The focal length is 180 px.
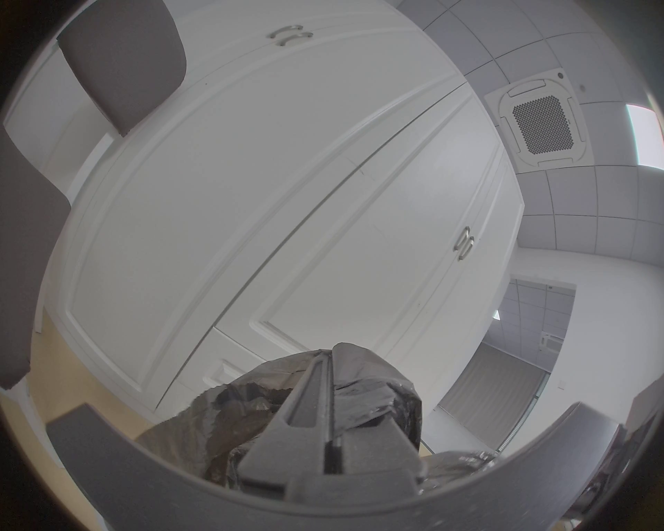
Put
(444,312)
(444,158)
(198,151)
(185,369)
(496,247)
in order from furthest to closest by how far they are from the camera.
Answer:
1. (496,247)
2. (444,312)
3. (444,158)
4. (185,369)
5. (198,151)

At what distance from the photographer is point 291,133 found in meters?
0.299

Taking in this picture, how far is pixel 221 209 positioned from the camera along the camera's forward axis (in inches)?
11.05

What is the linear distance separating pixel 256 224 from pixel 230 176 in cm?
10.2

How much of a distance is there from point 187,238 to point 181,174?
120 mm

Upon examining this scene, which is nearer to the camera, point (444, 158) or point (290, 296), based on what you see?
point (290, 296)

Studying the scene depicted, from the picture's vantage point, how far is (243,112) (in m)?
0.261

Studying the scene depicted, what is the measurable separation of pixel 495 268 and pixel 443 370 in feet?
1.592

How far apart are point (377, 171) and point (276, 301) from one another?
35.3 cm

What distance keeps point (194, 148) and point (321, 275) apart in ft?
1.157

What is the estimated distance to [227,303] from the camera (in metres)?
0.305

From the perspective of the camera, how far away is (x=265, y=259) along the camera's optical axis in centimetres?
32.0

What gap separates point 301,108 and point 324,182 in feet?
0.576

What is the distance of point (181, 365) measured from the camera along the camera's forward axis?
281 mm

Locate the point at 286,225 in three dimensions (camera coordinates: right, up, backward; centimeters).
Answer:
(-8.5, 7.5, -32.4)

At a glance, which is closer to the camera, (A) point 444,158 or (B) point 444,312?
(A) point 444,158

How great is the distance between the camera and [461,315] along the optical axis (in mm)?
554

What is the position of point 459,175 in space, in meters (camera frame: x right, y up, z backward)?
(0.414, 0.294, -0.466)

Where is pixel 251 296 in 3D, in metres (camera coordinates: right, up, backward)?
(-0.151, -0.057, -0.319)

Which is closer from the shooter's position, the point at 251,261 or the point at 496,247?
the point at 251,261

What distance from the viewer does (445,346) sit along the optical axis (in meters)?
0.547

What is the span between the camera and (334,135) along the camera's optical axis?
32.7cm

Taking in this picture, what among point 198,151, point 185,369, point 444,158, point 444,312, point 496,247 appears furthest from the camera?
point 496,247
